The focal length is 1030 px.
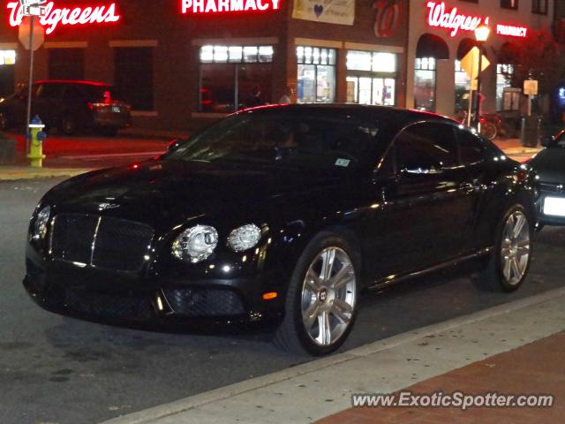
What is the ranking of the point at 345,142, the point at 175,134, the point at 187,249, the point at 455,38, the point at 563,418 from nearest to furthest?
the point at 563,418 < the point at 187,249 < the point at 345,142 < the point at 175,134 < the point at 455,38

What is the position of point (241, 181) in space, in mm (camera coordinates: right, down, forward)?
(-265, -197, 6629)

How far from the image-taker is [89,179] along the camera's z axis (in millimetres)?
6934

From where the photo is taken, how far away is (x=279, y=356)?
6.54 metres

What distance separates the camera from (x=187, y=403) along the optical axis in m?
5.23

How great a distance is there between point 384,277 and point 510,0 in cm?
3889

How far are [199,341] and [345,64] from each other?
2942 cm

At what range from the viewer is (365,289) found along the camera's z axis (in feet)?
22.6

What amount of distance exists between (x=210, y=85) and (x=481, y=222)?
2759 centimetres

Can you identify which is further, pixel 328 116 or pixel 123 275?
pixel 328 116

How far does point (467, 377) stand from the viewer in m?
5.73

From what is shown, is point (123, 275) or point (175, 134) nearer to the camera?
point (123, 275)

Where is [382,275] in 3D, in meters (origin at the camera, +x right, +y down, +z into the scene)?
(0.69, 0.44, 7.07)

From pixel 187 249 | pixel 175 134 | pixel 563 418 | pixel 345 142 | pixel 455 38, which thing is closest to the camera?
pixel 563 418

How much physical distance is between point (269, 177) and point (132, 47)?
101 feet

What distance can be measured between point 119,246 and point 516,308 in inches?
120

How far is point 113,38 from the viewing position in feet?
122

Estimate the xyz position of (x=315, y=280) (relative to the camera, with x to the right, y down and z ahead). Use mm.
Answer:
(207, 428, 6410)

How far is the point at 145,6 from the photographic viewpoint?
1414 inches

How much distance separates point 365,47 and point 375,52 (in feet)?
3.14

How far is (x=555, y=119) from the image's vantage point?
47.9 meters

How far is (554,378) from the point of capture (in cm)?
574

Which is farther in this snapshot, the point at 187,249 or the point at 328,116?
the point at 328,116
